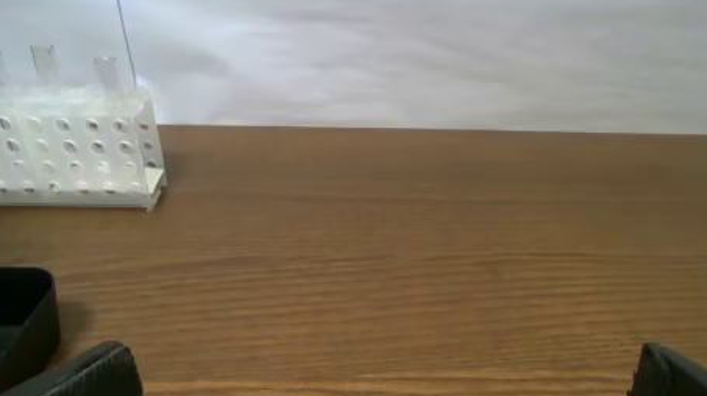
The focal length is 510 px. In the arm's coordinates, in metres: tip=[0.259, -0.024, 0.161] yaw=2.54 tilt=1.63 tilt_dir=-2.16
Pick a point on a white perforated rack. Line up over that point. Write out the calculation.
White perforated rack: at (33, 145)
Where the gripper would land: below the image
Error right in the image ≈ -0.302 m
Error up in the image ≈ 0.292 m
Image right, in the arm's axes = (cos(yaw), sin(yaw)) = (cos(2.54), sin(2.54)) = (-0.824, 0.566)
Image up, in the arm's axes = (-sin(yaw), cos(yaw)) = (-0.566, -0.824)
Move = error right × image right + error up × image up = -0.302 × (-0.824, 0.566) + 0.292 × (-0.566, -0.824) = (0.084, -0.412) m
Goal = tip + move = (0.259, -0.024) + (0.084, -0.412) = (0.343, -0.436) m
Distance to move = √(0.084² + (-0.412)²) = 0.420 m
Already lined up (within 0.02 m)? 0.420 ≥ 0.02, so no
